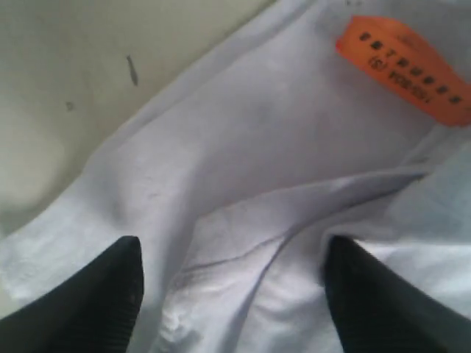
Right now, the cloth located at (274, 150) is 0.04 meters from the gripper tips.
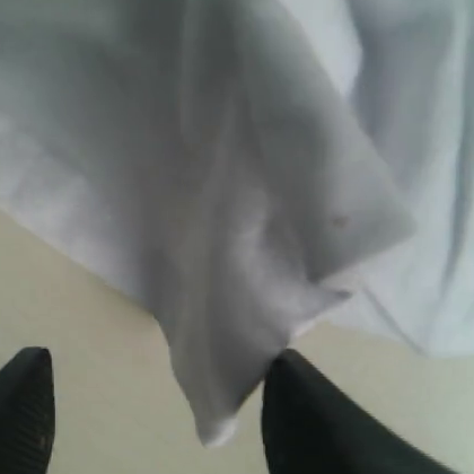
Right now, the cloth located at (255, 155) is 0.06 meters from the gripper tips.
